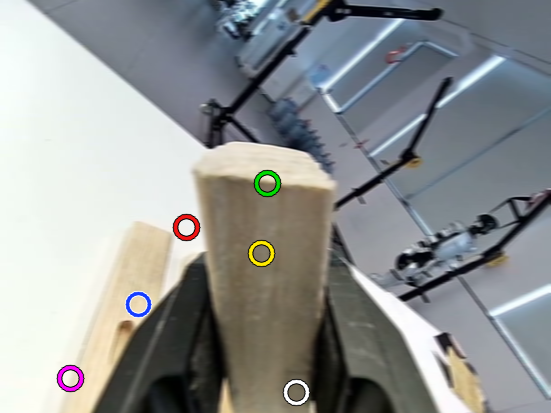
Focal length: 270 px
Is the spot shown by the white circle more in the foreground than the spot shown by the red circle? yes
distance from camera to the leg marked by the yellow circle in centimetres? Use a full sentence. The distance from the camera to the leg marked by the yellow circle is 5.5 cm.
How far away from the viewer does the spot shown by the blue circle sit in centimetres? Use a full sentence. The camera is separated from the spot shown by the blue circle by 18.7 cm.
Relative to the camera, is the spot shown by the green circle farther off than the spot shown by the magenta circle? no
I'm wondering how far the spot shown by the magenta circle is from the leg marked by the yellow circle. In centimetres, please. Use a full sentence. The actual distance between the leg marked by the yellow circle and the spot shown by the magenta circle is close to 17.3 cm.
